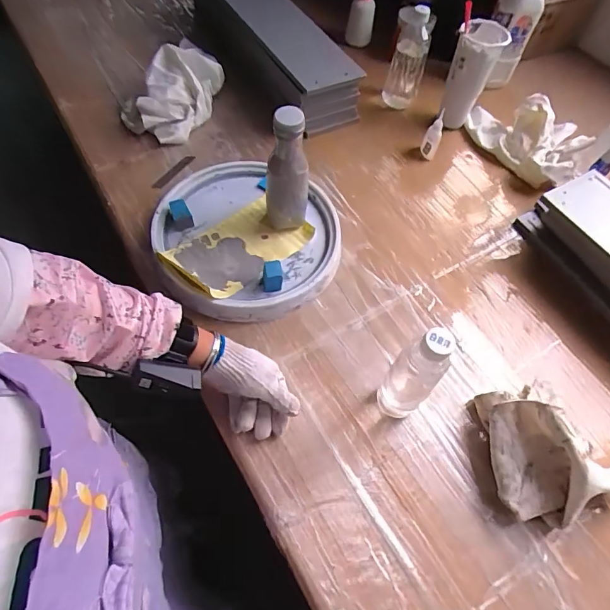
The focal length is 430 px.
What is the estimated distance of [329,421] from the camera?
0.587 meters

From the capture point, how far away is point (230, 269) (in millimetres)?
677

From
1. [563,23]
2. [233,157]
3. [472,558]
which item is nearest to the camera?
[472,558]

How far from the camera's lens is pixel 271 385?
526 mm

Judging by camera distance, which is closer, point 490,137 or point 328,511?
point 328,511

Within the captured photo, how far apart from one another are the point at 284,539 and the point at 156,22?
3.856 feet

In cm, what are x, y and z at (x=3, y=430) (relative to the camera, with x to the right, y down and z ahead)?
(-15.4, 6.4, 22.0)

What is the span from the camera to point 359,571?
0.496 m

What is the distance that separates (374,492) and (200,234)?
458mm

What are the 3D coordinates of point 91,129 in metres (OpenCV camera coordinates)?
(-0.431, -0.354, 0.866)

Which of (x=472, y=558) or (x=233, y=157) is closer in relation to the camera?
(x=472, y=558)

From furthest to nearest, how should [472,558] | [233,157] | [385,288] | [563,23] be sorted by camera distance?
1. [563,23]
2. [233,157]
3. [385,288]
4. [472,558]

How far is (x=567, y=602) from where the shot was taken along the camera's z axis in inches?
19.43

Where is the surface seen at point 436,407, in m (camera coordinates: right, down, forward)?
(0.183, 0.143, 0.596)

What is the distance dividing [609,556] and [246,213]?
68.9cm

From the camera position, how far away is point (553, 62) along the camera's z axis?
42.26 inches

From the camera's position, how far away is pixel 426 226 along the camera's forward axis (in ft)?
2.562

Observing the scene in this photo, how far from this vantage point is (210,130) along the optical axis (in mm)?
842

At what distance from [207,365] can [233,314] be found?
145 millimetres

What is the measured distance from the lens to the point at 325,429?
0.580 metres

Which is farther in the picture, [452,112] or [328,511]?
[452,112]

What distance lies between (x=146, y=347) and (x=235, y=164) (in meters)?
0.445

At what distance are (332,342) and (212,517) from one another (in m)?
0.509
